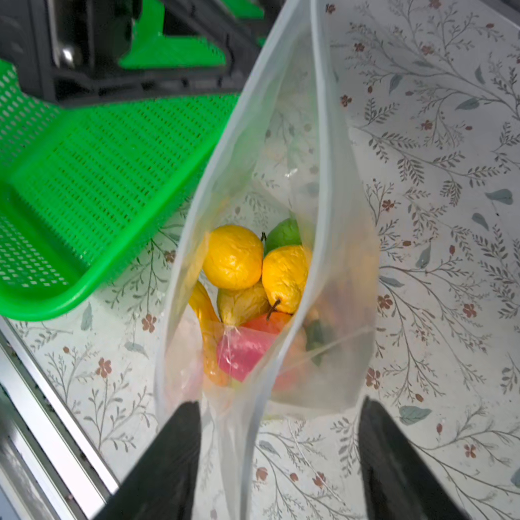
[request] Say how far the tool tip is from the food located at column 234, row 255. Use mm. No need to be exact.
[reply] 198 mm
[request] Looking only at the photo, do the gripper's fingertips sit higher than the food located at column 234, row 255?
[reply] no
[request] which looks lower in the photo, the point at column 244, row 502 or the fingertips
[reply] the point at column 244, row 502
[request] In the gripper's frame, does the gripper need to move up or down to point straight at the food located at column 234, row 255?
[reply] down
